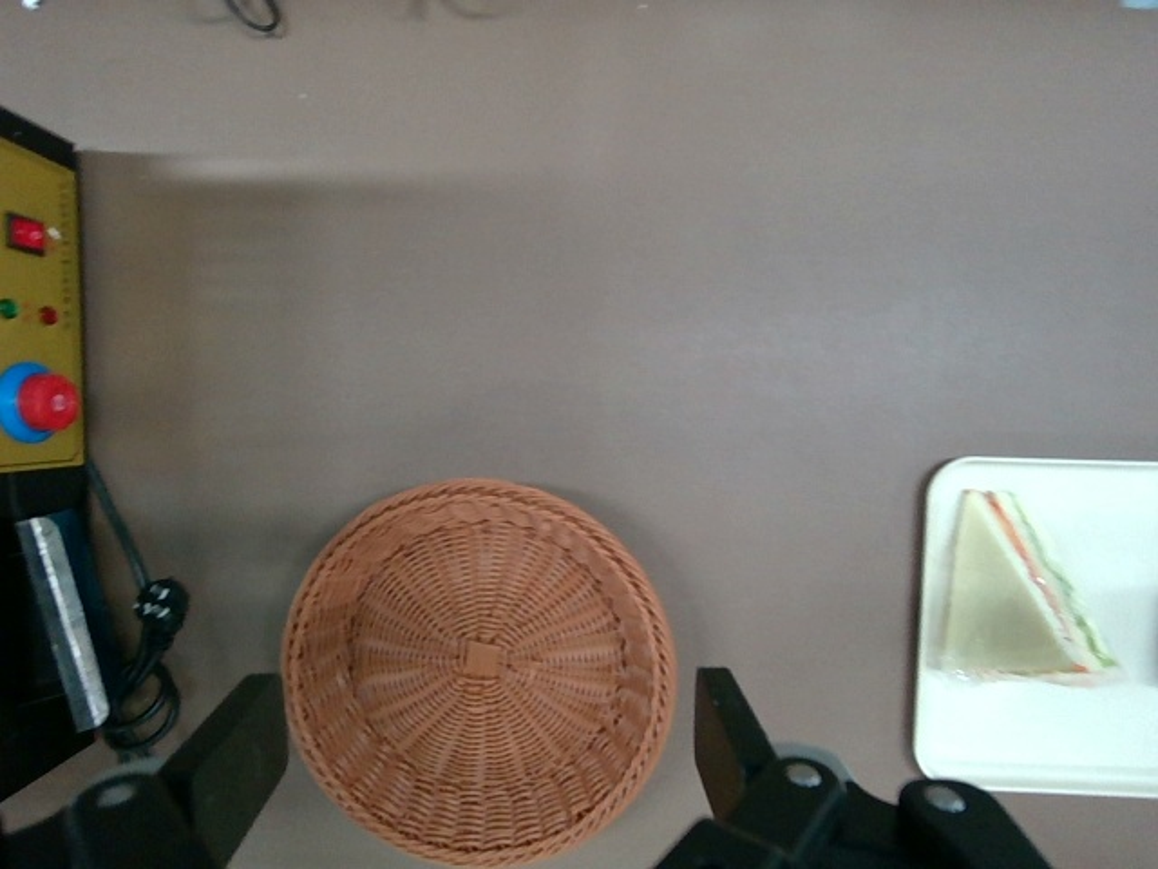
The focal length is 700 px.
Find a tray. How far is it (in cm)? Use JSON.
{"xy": [1019, 734], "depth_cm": 55.8}
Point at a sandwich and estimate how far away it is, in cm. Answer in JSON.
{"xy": [1015, 620], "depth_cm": 54.2}
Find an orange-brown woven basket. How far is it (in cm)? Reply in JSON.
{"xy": [480, 652], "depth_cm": 55.2}
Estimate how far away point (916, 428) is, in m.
0.551
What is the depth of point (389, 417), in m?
0.561
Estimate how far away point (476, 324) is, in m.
0.557
